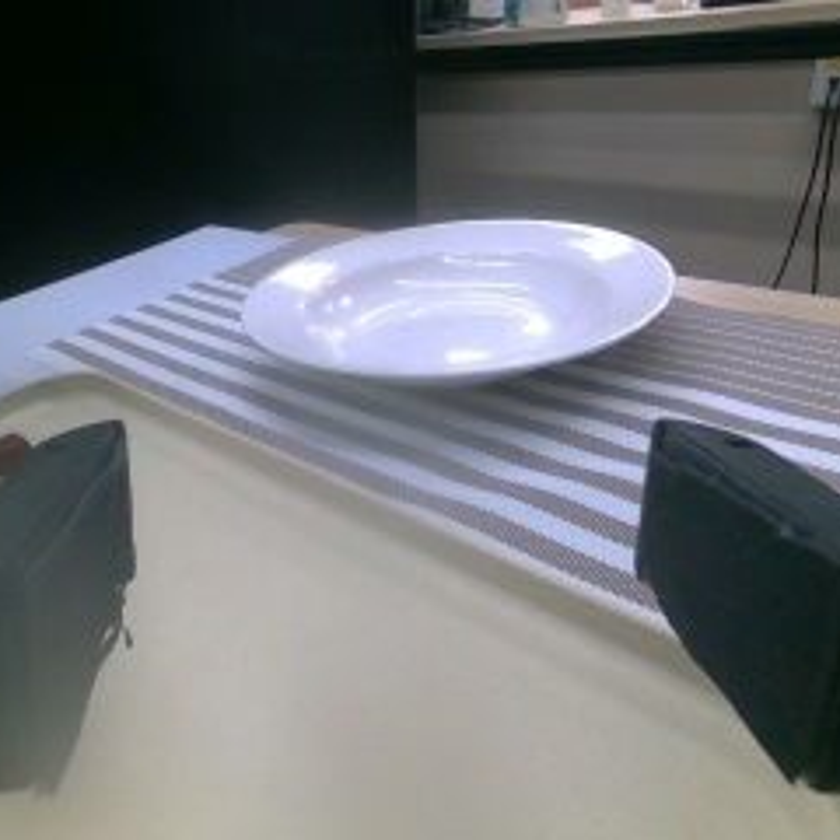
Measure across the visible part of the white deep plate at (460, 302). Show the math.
True size ≈ 20.2 cm
Edge pixels: (246, 302), (666, 302)
Size in the image = 666 - 246 = 420 px
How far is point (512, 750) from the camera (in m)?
0.18
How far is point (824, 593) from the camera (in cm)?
6.7
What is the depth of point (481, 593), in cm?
23.1
